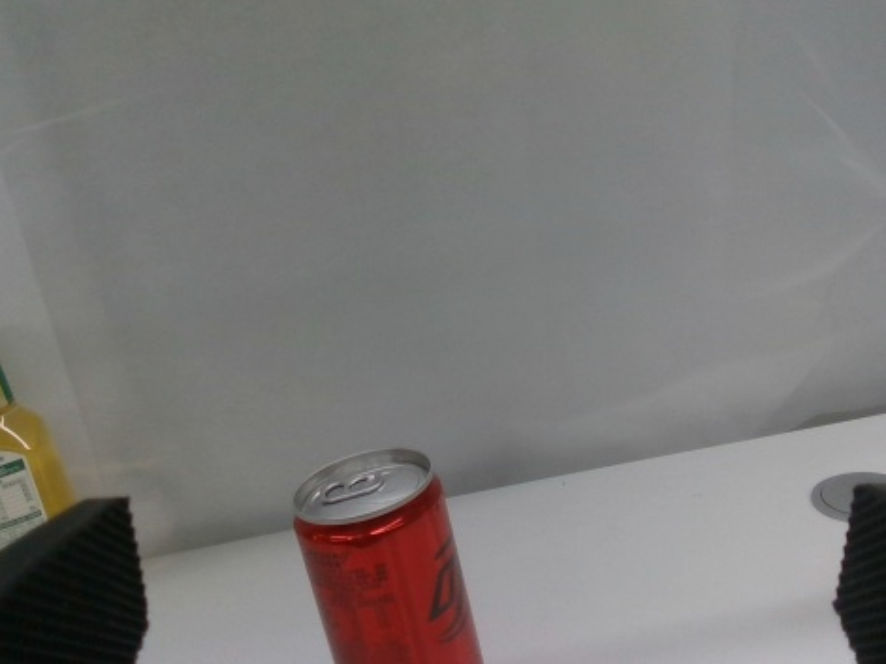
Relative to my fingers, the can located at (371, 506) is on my left.
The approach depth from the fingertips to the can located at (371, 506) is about 16 cm.
